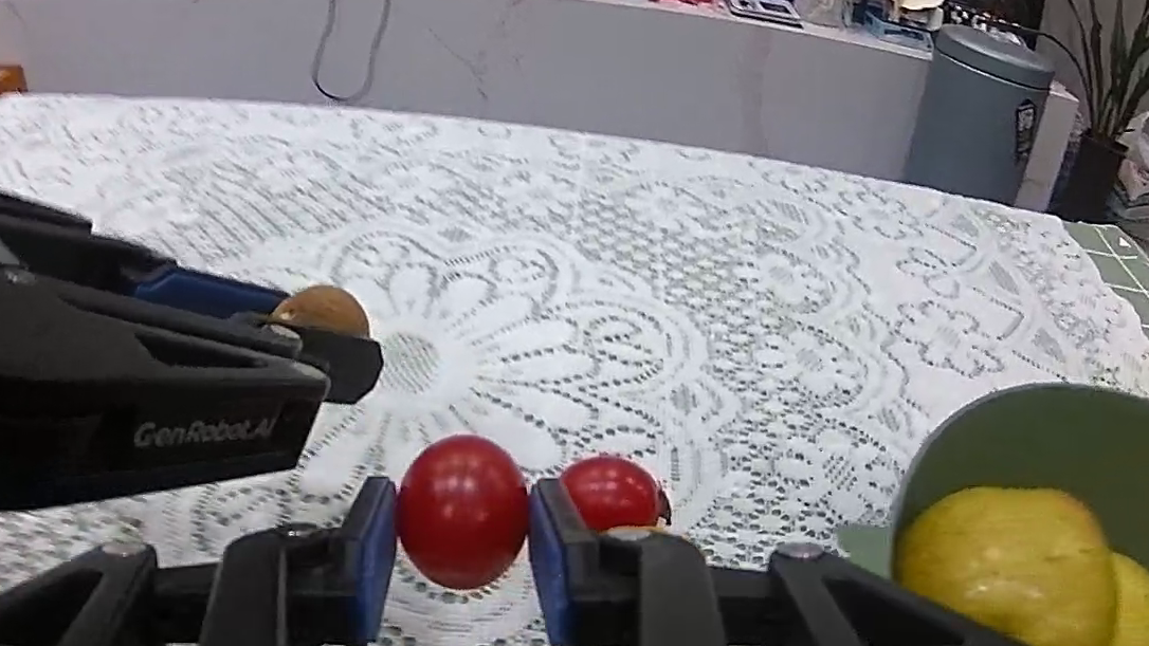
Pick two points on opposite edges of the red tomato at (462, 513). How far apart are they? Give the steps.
Real size: about 2.9 cm
Endpoints: (462, 436), (462, 590)
Apparent size = 590 - 436 = 154 px
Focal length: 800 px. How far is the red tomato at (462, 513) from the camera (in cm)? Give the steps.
Depth = focal length * real size / apparent size = 800 * 2.9 / 154 = 15.1 cm
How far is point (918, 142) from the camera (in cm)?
133.1
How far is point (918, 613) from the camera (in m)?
0.070
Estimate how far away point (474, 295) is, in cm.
36.9
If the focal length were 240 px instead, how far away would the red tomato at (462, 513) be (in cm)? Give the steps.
Depth = focal length * real size / apparent size = 240 * 2.9 / 154 = 4.5 cm
